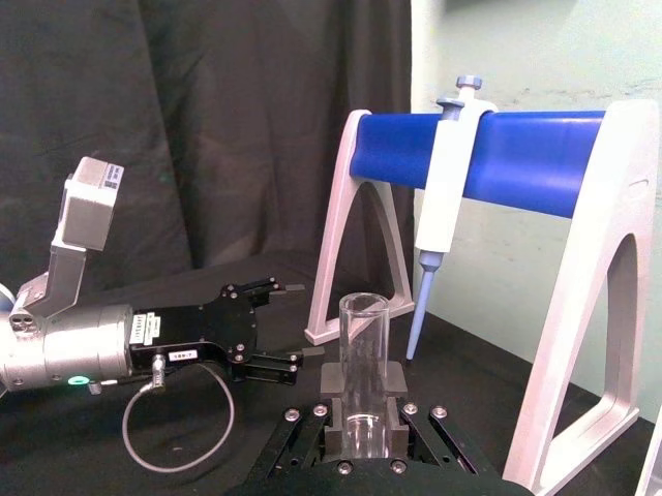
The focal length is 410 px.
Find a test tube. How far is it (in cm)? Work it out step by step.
Position in the image: (355, 335)
Edges: (342, 375), (385, 375)
Span in pixels = 385 - 342 = 43 px
True span ≈ 1.5 cm
Distance from the camera = focal length * true span / span in pixels = 410 * 1.5 / 43 = 14.3 cm
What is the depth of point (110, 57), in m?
0.580
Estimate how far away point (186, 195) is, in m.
0.710
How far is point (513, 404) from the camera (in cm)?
40.6
